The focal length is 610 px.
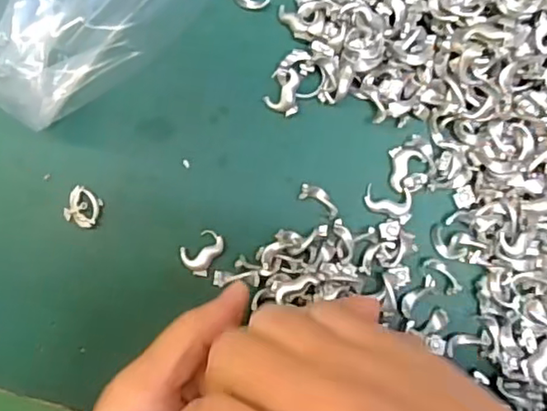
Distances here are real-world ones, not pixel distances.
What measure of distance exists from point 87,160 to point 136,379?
0.112m

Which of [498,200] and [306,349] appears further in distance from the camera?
[498,200]

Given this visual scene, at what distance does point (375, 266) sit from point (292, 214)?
0.142 feet

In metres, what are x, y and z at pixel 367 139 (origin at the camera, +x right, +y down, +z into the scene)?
(0.042, -0.030, 0.284)

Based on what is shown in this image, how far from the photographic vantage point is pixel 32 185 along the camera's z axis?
0.266 meters

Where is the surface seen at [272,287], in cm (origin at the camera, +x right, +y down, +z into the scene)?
(-0.1, 3.6, 27.2)

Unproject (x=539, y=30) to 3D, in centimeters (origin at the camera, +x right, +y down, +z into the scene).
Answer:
(10.6, -7.1, 25.6)

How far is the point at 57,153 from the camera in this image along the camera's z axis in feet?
0.884

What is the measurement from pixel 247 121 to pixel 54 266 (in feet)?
0.362

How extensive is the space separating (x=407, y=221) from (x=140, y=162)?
0.124 metres

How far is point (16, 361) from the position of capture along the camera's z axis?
0.856 feet

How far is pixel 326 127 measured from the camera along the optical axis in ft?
0.924

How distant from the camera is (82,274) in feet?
0.882

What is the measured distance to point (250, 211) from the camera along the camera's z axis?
0.907ft

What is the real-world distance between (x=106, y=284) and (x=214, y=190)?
65 millimetres

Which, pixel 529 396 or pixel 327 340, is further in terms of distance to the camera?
pixel 529 396

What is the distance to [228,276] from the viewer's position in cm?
27.2

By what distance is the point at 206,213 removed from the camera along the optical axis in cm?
27.6

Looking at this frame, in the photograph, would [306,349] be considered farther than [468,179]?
No

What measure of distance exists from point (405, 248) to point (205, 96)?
0.371ft

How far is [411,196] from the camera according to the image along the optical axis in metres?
0.282
